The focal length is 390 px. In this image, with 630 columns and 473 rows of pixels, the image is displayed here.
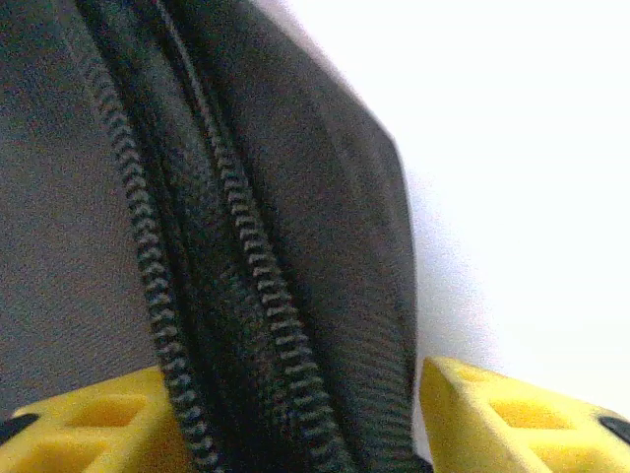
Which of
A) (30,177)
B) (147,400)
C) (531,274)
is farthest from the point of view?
(30,177)

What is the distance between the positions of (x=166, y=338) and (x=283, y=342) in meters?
0.020

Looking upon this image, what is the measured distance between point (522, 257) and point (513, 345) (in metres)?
0.026

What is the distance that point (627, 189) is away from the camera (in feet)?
0.281

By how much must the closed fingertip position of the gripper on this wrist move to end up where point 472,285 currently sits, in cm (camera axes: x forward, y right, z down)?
(1.4, 4.4, -2.0)

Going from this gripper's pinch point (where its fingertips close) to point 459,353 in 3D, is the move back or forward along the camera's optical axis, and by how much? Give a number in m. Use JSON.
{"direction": "forward", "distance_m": 0.021}

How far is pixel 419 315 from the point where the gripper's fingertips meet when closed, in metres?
0.041

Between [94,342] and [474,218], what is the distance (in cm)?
12.5

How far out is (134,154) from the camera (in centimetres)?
7.0

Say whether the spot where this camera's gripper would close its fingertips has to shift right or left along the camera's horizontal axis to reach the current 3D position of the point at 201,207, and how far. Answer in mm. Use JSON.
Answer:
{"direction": "left", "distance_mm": 22}

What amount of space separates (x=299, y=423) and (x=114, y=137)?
0.061 metres

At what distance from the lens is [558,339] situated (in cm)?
10.0

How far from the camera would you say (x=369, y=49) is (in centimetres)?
10.6

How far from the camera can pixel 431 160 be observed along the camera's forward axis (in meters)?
0.105

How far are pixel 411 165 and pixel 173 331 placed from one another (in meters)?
0.076

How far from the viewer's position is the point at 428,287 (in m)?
0.115

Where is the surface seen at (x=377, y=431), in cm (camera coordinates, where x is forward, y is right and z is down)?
(6.8, 1.2, 3.5)

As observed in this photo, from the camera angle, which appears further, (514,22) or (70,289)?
(70,289)

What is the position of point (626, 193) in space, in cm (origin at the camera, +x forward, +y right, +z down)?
(8.6, 7.1, -0.9)

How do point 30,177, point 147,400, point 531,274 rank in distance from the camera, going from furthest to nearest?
point 30,177
point 531,274
point 147,400

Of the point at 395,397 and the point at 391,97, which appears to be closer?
the point at 395,397

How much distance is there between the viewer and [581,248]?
93 mm

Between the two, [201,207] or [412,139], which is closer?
[201,207]

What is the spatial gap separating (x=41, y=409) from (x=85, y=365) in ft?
0.233

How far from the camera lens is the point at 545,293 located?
99mm

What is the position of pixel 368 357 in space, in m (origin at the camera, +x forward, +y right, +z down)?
(0.073, 0.011, 0.023)

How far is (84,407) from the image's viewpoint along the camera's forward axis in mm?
69
